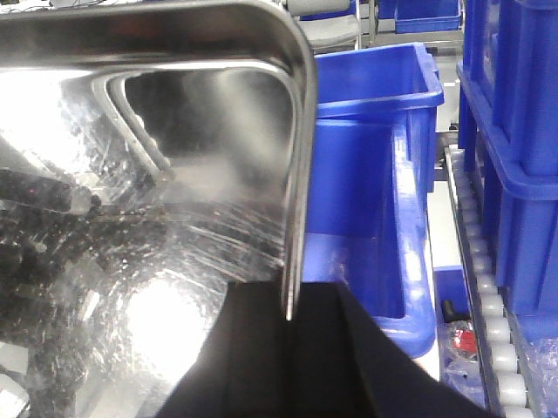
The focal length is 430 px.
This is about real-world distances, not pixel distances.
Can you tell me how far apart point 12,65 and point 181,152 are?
0.323 feet

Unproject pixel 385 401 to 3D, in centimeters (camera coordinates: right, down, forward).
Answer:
(1.8, 3.4, 7.2)

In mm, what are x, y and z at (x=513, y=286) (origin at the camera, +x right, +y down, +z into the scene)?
(244, 97, 454)

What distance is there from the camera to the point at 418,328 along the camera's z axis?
0.281 m

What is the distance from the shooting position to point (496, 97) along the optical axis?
0.468m

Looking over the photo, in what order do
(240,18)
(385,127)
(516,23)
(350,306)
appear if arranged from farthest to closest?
(385,127), (516,23), (240,18), (350,306)

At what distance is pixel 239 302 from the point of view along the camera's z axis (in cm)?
10.9

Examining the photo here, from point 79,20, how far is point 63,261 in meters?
0.116

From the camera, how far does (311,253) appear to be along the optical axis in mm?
667

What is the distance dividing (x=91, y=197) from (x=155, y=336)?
0.275 ft

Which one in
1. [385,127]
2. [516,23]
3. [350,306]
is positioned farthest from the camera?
[385,127]

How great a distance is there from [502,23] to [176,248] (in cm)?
39.5

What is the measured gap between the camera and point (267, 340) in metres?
0.096

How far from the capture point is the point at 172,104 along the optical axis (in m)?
0.212

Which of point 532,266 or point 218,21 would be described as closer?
point 218,21

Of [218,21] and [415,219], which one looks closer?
[218,21]

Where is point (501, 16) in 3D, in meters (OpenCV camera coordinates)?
(0.218, -0.175, 0.427)

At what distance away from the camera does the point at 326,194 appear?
638 millimetres

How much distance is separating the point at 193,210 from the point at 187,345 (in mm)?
59

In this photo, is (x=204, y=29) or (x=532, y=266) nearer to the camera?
(x=204, y=29)

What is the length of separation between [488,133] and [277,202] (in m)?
0.361

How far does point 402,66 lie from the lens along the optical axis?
2.678 ft

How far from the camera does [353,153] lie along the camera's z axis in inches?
22.77
